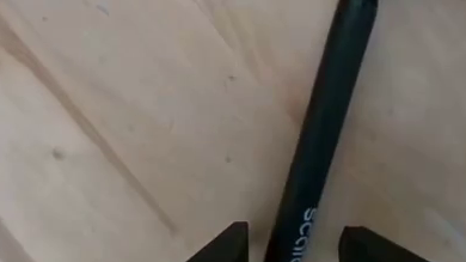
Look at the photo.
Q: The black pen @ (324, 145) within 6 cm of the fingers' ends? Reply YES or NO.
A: YES
